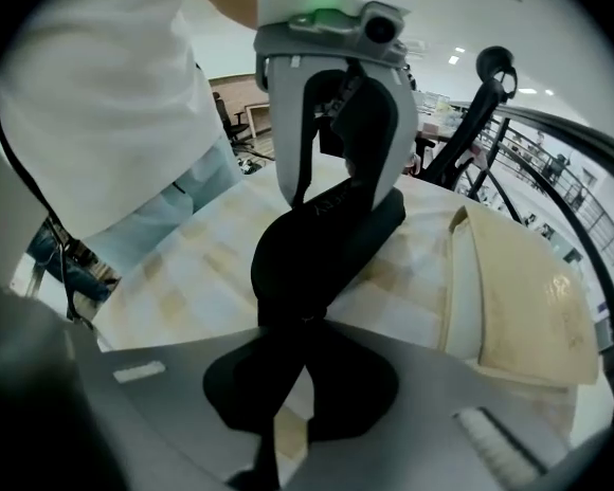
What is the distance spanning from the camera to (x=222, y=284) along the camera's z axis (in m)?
0.138

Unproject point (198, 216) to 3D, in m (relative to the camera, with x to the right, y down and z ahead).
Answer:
(-0.160, -0.042, 0.209)

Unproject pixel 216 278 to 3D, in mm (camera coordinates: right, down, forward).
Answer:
(-87, 33, 142)

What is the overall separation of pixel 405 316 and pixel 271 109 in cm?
16.8

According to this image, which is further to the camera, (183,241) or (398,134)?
(183,241)

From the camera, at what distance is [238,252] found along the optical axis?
16.1cm

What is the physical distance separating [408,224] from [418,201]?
0.195ft

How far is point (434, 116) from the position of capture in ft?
2.295

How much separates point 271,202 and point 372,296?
16.8cm

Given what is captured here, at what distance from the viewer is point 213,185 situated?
283 millimetres

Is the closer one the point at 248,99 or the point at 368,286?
the point at 368,286

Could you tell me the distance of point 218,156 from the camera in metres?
0.273

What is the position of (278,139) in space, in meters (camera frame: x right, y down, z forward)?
(-0.016, -0.058, 0.077)

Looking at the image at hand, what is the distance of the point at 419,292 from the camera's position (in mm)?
117

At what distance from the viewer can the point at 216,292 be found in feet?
0.436

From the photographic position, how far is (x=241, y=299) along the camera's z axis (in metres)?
0.128

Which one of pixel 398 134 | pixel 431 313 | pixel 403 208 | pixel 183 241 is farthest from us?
pixel 183 241

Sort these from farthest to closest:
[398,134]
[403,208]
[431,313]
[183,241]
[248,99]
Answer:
1. [248,99]
2. [183,241]
3. [403,208]
4. [431,313]
5. [398,134]

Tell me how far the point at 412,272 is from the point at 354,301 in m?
0.063

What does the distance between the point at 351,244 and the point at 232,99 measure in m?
3.433

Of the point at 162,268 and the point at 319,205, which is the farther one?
the point at 162,268

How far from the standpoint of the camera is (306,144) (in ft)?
0.259
